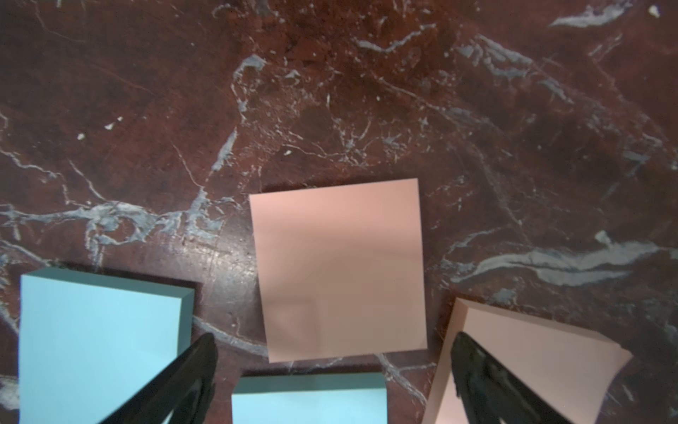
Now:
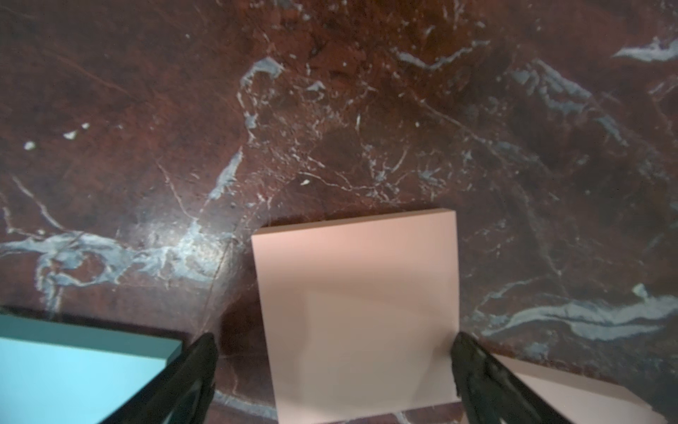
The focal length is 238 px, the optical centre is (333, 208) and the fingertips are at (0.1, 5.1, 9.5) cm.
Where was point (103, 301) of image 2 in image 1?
[134, 257]
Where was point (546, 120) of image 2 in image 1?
[493, 86]
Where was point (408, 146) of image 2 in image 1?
[371, 117]
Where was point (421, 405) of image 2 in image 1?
[399, 349]
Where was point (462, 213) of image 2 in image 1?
[423, 173]
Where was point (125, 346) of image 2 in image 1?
[151, 292]
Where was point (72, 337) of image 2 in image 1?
[111, 283]
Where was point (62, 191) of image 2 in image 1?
[104, 170]
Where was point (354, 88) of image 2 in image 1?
[323, 73]
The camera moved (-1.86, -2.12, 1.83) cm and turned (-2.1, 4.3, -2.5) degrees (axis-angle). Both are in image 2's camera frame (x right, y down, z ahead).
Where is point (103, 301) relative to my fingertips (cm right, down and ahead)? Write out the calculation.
In image 1: (134, 257)
Lens distortion: small
Corrected for the turn = (134, 257) rotated by (2.1, -4.3, 2.5) degrees = (101, 241)
Parallax in y = 241 - 301 = -60 px
Pixels from centre = 241 - 208 = 33 px
Depth = (focal length * move down - pixels from centre * move ahead) / parallax = (238 * (-2.12) - 33 * 1.83) / (-60) = (-504.56 - 60.39) / (-60) = -564.95 / (-60) = 9.4 cm
Right of the camera ~ -9.1 cm
Down from the camera ~ 3.4 cm
Offset = (right, down, depth) - fingertips = (-9.1, 3.4, 9.4) - (0.1, 5.1, 9.5) = (-9.2, -1.7, -0.1) cm
If I closed now, would that point be between the fingertips? no
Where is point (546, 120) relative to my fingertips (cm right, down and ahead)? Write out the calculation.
In image 1: (493, 86)
Lens distortion: small
Corrected for the turn = (493, 86) rotated by (2.1, -4.3, 2.5) degrees = (476, 87)
Parallax in x = 476 - 546 = -70 px
Pixels from centre = 476 - 333 = 143 px
Depth = (focal length * move right - pixels from centre * move ahead) / parallax = (238 * (-1.86) - 143 * 1.83) / (-70) = (-442.68 - 261.69) / (-70) = -704.37 / (-70) = 10.1 cm
Right of the camera ~ 9.1 cm
Down from the camera ~ -3.5 cm
Offset = (right, down, depth) - fingertips = (9.1, -3.5, 10.1) - (0.1, 5.1, 9.5) = (9.0, -8.6, 0.6) cm
If I closed now, would that point be between the fingertips? no
